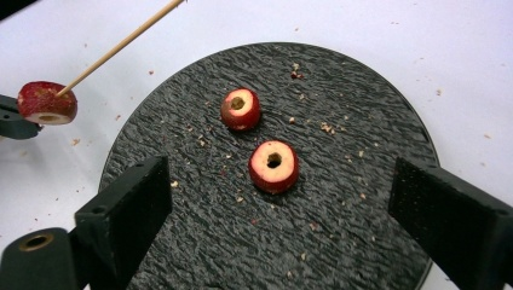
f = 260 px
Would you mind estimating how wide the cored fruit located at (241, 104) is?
Measured across, the cored fruit located at (241, 104) comes to 0.027m.

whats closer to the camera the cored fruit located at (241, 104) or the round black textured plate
Measured from the camera, the closer of the cored fruit located at (241, 104) and the round black textured plate is the round black textured plate.

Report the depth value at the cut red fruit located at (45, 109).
The camera is separated from the cut red fruit located at (45, 109) by 0.156m.

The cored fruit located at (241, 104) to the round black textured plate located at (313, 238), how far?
Straight-line distance, the cored fruit located at (241, 104) to the round black textured plate located at (313, 238): 0.102m.

